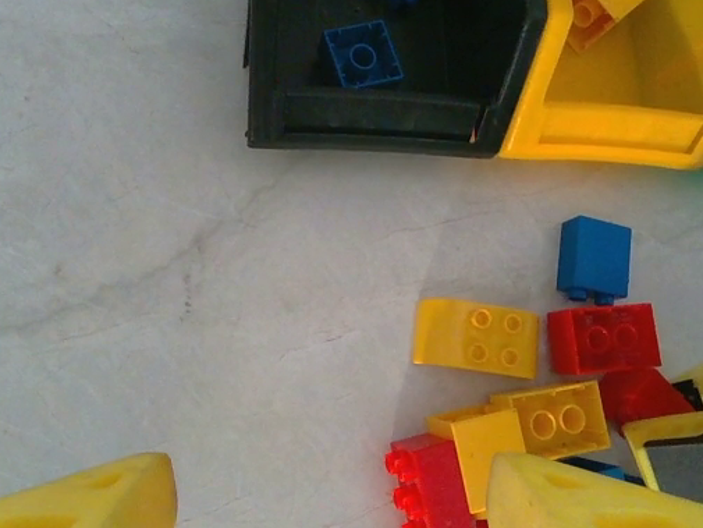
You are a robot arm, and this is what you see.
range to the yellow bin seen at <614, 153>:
28.0cm
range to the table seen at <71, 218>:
24.2cm
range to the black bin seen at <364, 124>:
24.7cm
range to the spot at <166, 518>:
8.7cm
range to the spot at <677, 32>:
30.5cm
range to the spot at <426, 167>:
29.0cm
